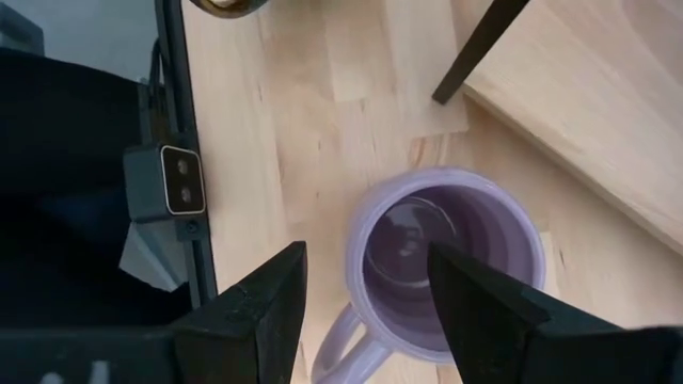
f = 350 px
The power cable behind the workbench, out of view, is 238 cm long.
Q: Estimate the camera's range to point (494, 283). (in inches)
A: 3.0 inches
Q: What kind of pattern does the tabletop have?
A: Wood grain in joined planks
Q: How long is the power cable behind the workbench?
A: The power cable is 238 cm long.
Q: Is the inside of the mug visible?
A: Yes, it is.
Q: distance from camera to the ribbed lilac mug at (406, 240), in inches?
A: 9.6 inches
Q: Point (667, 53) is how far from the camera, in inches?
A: 8.0 inches
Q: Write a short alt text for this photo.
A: A purple mug sits on a light wooden surface between two black gripper fingers.
